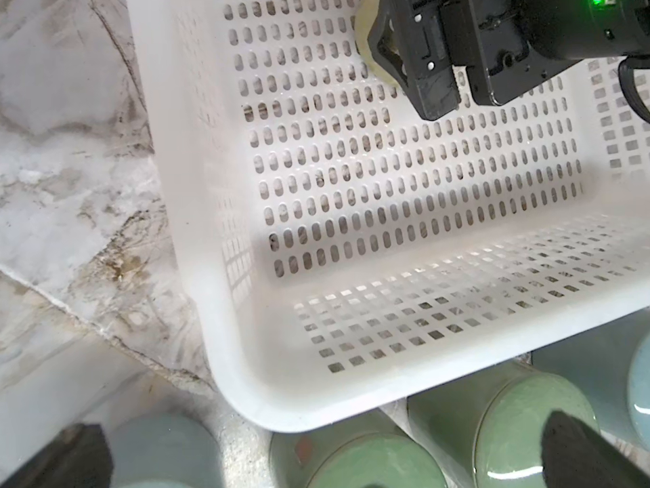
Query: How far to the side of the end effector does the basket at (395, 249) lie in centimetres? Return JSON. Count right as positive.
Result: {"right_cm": 4.7}
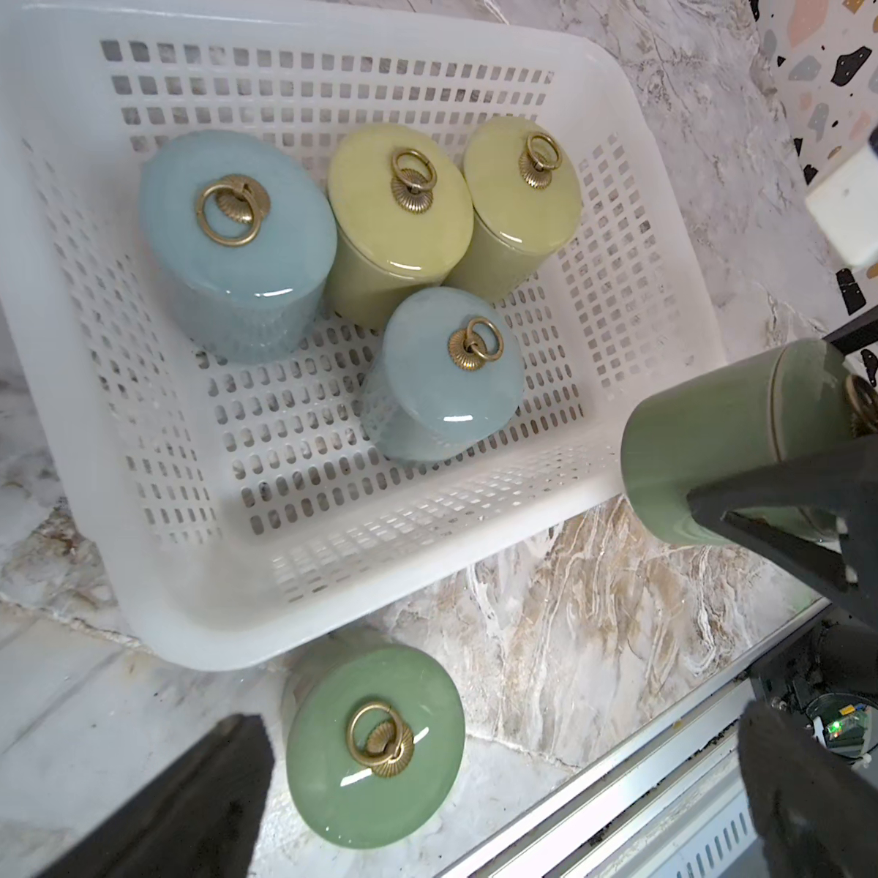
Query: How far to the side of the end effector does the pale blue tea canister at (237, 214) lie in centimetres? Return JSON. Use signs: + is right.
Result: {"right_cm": -11.4}
